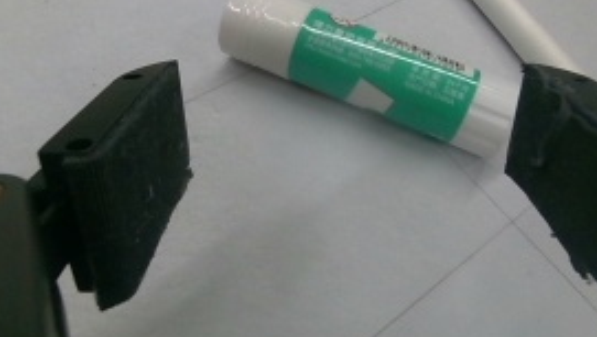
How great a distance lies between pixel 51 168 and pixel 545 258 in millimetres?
133

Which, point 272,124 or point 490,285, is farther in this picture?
point 272,124

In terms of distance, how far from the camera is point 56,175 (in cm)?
7.6

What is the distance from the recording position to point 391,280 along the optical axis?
0.445 feet

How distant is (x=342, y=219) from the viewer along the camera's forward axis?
14.4 cm

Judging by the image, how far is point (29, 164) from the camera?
0.146 metres

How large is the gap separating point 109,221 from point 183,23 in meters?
0.117

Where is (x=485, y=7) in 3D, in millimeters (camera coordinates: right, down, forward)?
(74, -64, 183)

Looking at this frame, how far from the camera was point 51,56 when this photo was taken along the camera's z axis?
16.5 cm

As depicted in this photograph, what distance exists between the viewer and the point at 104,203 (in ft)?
0.251

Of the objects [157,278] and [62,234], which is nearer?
[62,234]

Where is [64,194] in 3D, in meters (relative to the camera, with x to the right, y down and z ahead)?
(-0.037, 0.004, 0.077)

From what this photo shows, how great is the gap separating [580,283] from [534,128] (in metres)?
0.070

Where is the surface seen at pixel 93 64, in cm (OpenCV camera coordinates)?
(-7.0, -3.6, 16.5)

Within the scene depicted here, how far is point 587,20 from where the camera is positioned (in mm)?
191

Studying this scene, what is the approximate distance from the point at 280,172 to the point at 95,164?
0.261 ft

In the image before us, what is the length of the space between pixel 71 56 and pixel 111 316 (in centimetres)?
9.1

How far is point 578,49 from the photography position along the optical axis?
0.600 ft

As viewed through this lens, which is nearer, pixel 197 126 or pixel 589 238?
pixel 589 238

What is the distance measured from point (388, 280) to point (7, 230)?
3.84 inches

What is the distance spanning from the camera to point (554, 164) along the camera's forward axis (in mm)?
90

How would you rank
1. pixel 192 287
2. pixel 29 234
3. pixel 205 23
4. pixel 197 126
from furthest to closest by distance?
pixel 205 23
pixel 197 126
pixel 192 287
pixel 29 234

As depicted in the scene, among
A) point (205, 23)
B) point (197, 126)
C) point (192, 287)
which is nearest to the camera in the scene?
point (192, 287)
